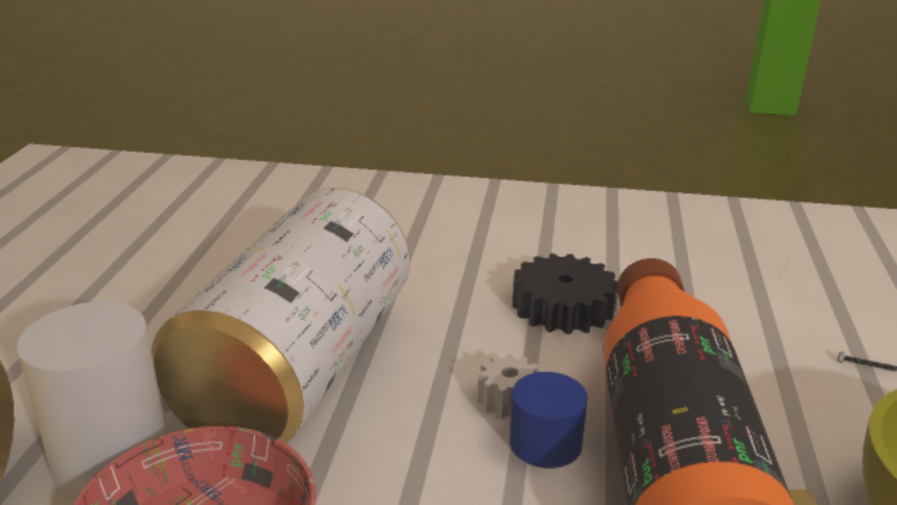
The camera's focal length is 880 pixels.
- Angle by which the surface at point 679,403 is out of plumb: 70°
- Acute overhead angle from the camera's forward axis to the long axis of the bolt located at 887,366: 69°
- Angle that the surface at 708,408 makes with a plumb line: 90°
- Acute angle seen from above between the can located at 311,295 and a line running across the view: 71°
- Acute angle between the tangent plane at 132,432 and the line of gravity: 0°
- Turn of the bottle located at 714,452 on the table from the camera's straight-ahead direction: 3°
